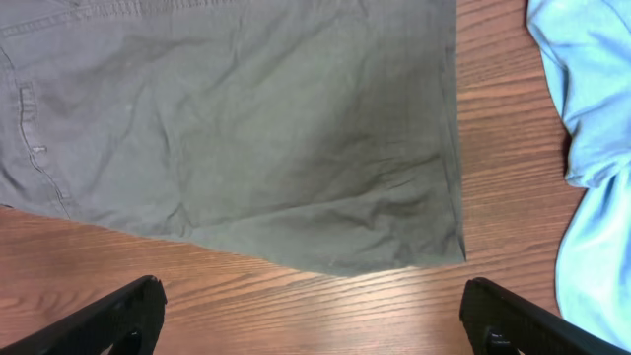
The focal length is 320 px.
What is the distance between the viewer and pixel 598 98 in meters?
0.255

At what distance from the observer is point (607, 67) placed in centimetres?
24.6

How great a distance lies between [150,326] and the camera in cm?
8.8

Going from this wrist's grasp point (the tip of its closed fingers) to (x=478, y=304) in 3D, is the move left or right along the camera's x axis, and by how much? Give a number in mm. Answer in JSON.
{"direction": "right", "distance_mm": 45}

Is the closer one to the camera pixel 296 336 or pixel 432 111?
pixel 432 111

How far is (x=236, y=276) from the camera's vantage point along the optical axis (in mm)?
386

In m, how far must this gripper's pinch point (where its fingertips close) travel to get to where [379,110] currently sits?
0.235

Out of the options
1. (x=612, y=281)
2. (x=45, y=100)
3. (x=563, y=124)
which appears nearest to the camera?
(x=563, y=124)

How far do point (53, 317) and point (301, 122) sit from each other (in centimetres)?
47.3

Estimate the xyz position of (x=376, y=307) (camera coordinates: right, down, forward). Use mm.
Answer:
(73, 150, 366)

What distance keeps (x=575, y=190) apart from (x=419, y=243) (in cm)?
14.8

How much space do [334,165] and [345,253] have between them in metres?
0.099

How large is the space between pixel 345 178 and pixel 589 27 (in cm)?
22.2

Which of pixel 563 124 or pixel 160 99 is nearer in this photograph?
pixel 563 124

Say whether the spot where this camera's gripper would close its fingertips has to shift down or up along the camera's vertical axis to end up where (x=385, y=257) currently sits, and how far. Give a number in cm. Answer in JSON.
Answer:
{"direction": "down", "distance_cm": 5.3}

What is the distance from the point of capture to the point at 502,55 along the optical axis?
0.881 feet

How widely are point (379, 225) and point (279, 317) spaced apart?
0.578 ft

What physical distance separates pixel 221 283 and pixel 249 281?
0.038 m

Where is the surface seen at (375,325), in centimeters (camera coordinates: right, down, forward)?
(7.4, 17.6, 37.5)

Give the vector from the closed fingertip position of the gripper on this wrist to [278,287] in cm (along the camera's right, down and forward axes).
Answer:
(-4.0, 9.8, 28.6)

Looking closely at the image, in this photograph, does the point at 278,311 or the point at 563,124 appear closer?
the point at 563,124

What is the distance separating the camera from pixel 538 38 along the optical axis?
0.253 meters

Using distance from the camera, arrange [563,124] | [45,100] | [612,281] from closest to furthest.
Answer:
[563,124] → [612,281] → [45,100]

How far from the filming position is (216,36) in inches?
11.98

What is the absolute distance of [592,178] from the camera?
10.46 inches

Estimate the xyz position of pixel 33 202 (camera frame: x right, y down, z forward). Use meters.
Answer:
(-0.335, 0.032, 0.380)

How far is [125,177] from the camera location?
1.209 feet
